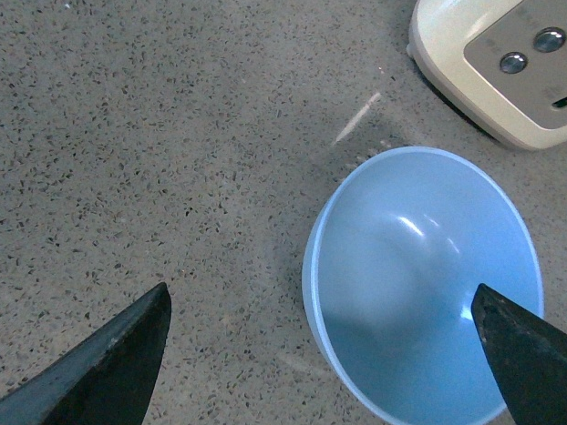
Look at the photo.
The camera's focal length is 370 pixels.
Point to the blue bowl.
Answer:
(422,288)
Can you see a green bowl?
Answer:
Nope.
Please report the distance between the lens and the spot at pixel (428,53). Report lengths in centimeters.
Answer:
Its depth is about 24.5 cm.
